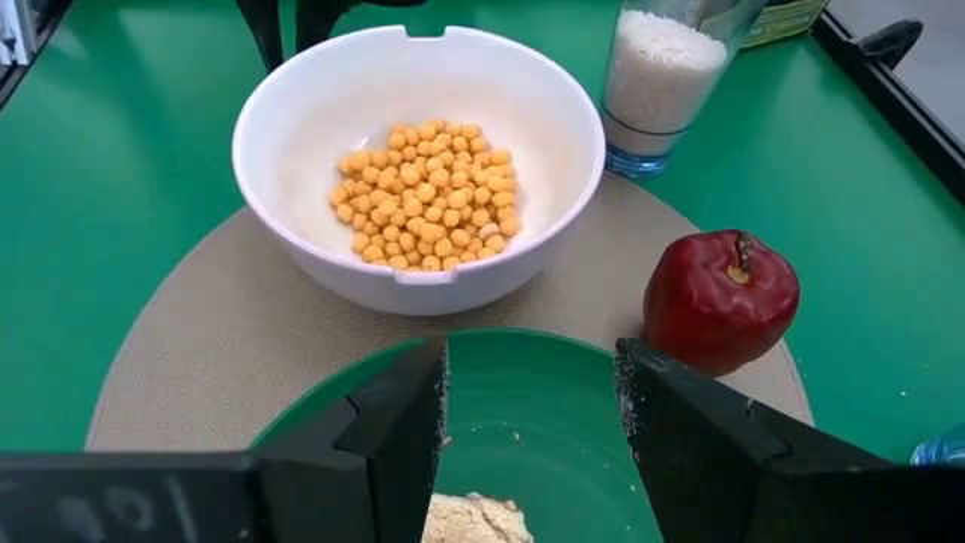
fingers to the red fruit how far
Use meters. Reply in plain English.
Something like 0.144 meters.

